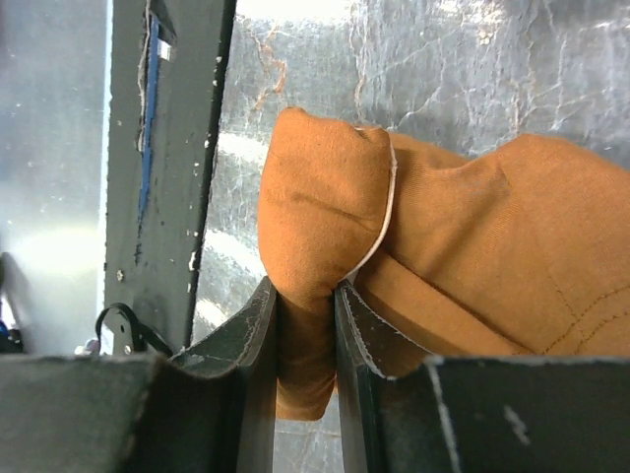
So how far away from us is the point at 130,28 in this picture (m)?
Around 0.241 m

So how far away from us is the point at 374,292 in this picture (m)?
Around 0.128 m

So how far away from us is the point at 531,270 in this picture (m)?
Around 0.104 m

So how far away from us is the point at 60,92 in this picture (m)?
Around 0.330 m

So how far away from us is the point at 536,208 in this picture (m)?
Around 0.099 m

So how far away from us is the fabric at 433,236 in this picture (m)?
Around 0.116 m

